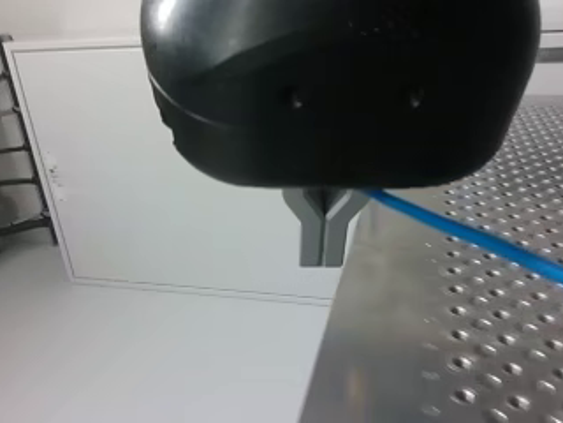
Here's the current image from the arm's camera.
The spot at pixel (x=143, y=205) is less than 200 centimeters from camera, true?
yes
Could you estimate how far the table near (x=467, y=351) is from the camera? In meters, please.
0.236
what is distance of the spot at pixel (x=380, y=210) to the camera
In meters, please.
0.384
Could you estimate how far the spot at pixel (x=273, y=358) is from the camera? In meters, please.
1.293
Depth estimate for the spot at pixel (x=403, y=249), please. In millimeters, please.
328
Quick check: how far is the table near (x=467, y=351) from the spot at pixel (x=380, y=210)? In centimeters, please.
16.1
